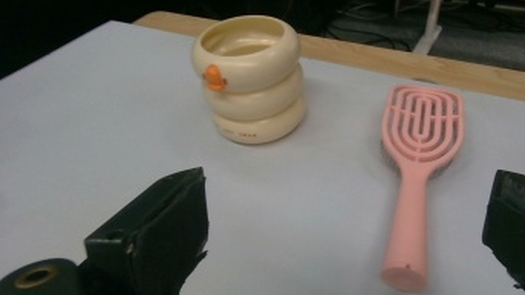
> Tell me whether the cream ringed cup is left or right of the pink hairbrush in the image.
left
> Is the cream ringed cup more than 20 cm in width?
No
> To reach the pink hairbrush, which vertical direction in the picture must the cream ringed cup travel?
down
